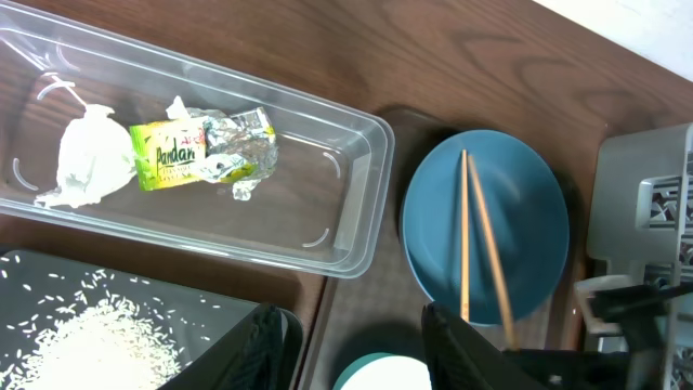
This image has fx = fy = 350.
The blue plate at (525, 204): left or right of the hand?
right
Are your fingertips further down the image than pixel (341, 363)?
no
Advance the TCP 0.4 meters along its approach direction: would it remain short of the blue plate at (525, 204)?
no
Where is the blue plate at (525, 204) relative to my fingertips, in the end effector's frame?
0.208 meters to the right, 0.118 meters down, 0.296 meters forward
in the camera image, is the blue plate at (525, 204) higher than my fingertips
yes
